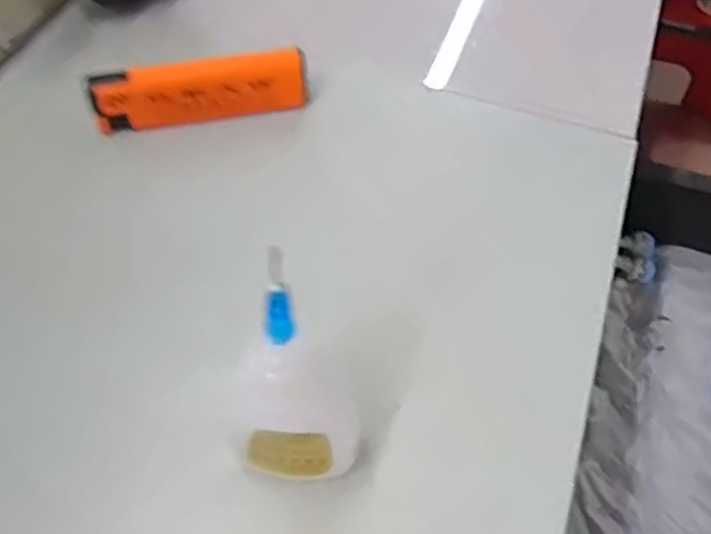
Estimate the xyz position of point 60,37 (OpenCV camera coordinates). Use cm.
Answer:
(-12.5, -9.8, 29.7)

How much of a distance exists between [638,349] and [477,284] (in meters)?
0.454

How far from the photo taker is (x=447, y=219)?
0.837 feet

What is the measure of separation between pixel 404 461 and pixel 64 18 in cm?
23.7

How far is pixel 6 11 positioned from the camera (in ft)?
0.927

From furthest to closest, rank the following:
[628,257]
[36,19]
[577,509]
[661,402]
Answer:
[628,257] > [661,402] > [577,509] > [36,19]

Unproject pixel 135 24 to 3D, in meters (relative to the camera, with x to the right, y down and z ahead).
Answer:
(-0.097, -0.107, 0.308)

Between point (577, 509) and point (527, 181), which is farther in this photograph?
point (577, 509)

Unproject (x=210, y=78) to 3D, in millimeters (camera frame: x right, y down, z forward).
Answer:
(-54, -70, 258)

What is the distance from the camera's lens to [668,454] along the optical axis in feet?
1.879

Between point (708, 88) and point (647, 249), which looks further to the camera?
point (708, 88)

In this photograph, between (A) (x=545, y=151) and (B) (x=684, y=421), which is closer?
(A) (x=545, y=151)

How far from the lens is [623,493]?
0.551m

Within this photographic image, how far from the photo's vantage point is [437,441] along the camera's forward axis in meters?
0.202

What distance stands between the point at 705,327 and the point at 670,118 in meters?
0.844

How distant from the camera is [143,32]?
0.307m

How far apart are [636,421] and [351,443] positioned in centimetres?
46.9

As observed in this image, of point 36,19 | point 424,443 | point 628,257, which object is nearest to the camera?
point 424,443

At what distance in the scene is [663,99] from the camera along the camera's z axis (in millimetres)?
1336

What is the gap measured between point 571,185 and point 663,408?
413 mm

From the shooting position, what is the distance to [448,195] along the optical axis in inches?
10.29

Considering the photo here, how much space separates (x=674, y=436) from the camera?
58.4 cm

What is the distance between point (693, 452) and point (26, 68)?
55.7 cm
